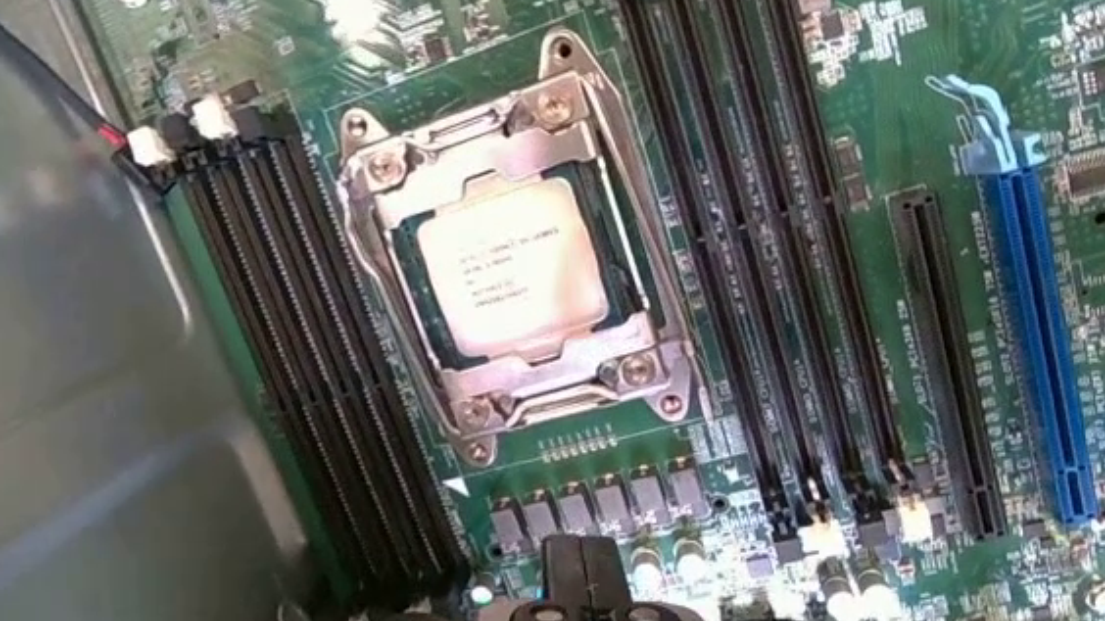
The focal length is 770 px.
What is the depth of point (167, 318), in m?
0.21
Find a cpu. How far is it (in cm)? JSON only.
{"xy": [506, 267], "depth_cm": 19.9}
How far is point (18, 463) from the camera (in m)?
0.16
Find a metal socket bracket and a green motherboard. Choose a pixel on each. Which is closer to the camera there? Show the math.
Metal socket bracket: at (531, 384), depth ~ 20.8 cm
Green motherboard: at (816, 163), depth ~ 18.3 cm
Comparison: 18.3 < 20.8
Closer: green motherboard
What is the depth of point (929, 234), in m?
0.18
